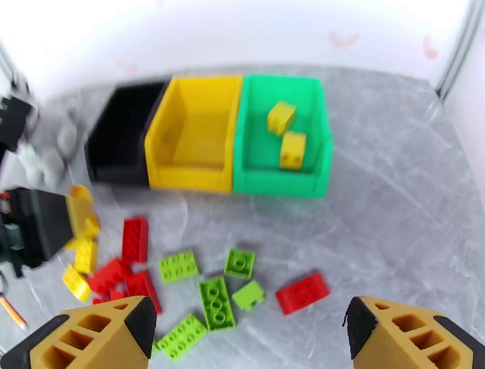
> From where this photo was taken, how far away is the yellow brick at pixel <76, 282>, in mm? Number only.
287
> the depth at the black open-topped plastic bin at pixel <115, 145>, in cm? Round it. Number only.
41
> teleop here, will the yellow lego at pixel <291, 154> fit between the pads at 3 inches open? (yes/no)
yes
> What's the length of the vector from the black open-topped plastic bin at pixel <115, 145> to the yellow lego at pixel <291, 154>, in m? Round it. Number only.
0.31
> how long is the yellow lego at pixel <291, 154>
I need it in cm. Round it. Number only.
5
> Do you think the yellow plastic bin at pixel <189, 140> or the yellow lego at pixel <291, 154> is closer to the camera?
yellow lego
